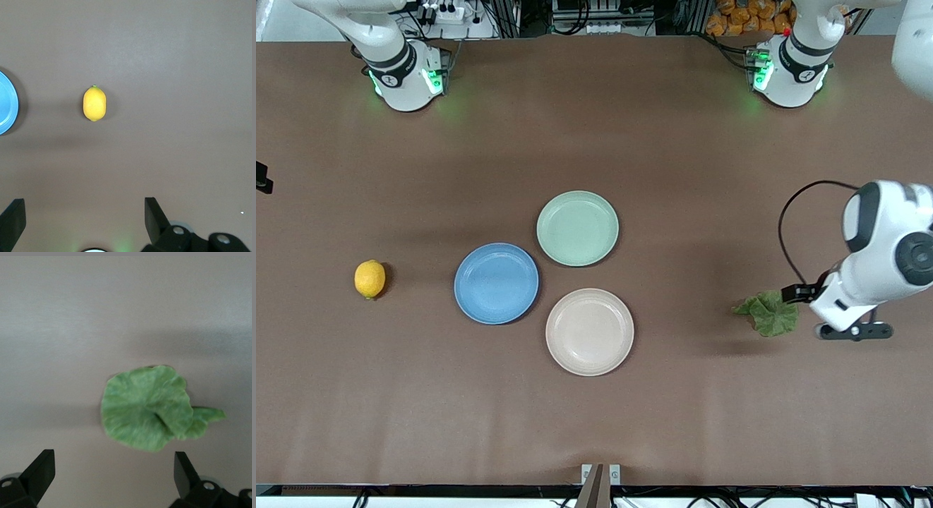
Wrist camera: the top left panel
[request] Edge to edge, how wide is the lemon seen at 95,103?
[reply] I'd put it at 6.2 cm.
[request] How much distance separates the camera from the lemon seen at 95,103?
[reply] Looks like 51.6 cm.
[request] How much does the lemon seen at 95,103 measure along its longest side?
[reply] around 9.7 cm
